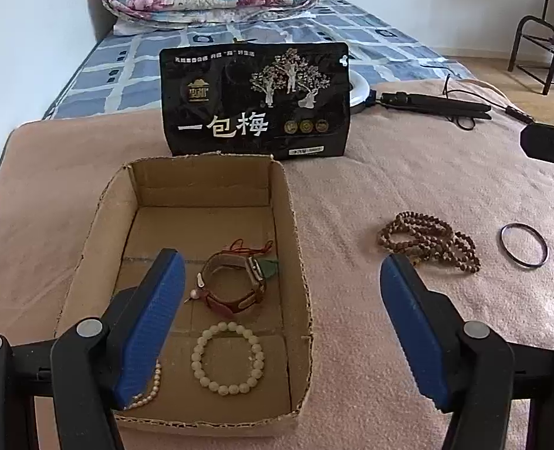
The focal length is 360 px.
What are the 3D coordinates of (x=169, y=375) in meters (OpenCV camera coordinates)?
(-0.082, 0.120, 0.257)

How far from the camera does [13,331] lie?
0.875 ft

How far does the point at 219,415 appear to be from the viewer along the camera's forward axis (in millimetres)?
237

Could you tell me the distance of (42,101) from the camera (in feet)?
1.970

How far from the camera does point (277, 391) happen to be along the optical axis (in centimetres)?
25.2

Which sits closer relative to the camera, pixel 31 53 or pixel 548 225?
pixel 548 225

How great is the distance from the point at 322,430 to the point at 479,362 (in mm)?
208

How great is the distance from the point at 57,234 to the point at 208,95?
0.244 m

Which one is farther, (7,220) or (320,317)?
(7,220)

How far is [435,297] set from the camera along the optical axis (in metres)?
0.092

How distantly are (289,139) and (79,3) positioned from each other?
82.3 centimetres

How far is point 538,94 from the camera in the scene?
1485 mm

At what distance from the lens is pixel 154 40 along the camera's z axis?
920 mm

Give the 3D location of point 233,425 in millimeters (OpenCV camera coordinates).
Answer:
(-24, 115, 183)

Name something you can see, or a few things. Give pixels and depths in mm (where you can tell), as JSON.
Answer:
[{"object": "small bead string", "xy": [147, 395]}, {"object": "box", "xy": [294, 265], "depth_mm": 285}]

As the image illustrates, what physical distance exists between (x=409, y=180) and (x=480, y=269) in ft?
0.513

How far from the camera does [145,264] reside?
334mm

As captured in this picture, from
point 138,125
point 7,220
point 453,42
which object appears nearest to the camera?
point 7,220
